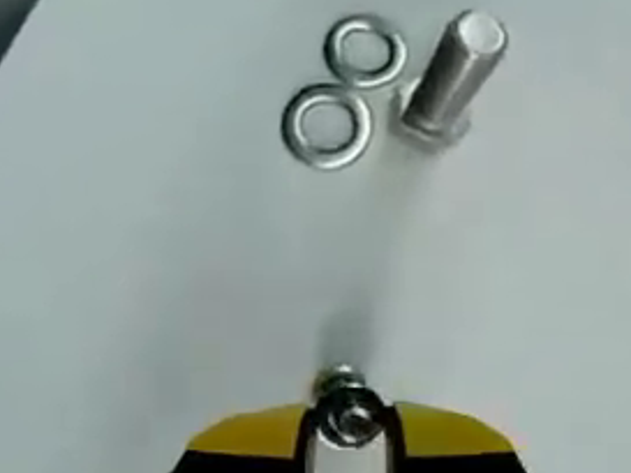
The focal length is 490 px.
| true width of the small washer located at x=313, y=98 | 4 cm |
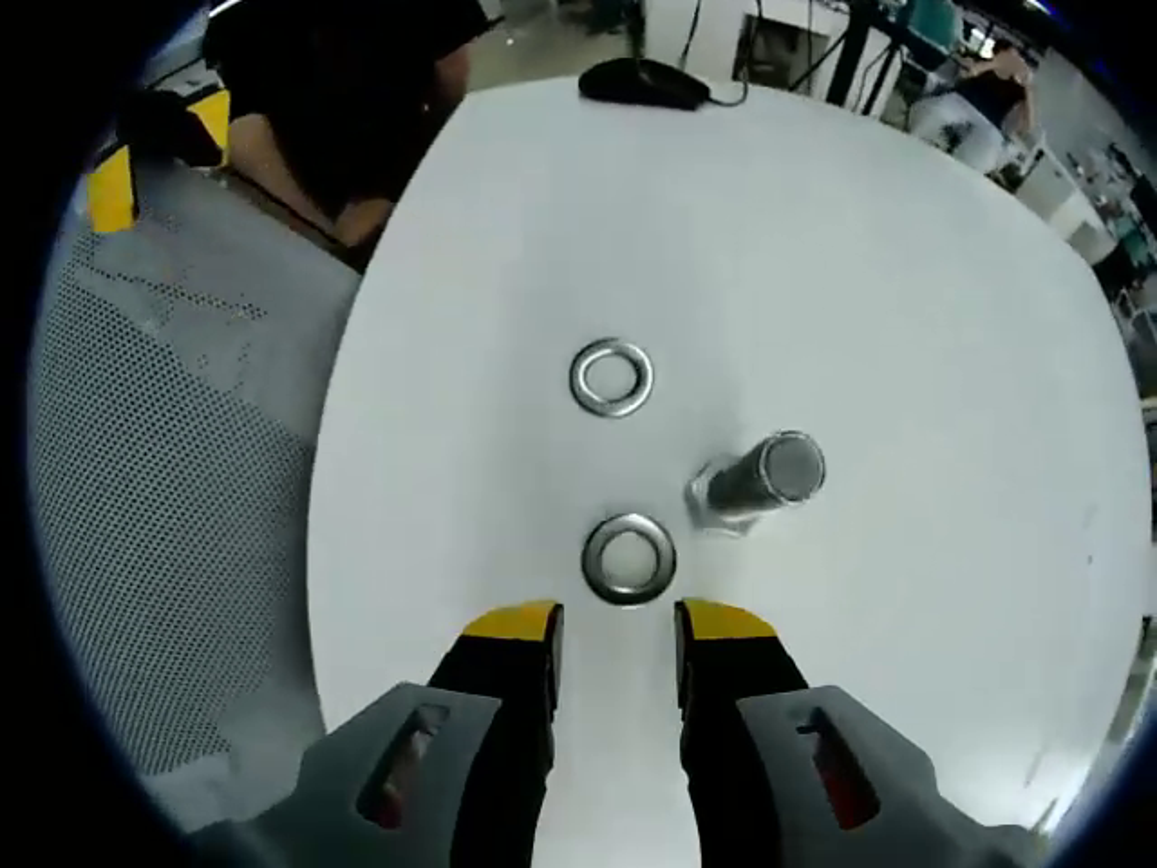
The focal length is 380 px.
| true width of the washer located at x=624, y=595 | 4 cm |
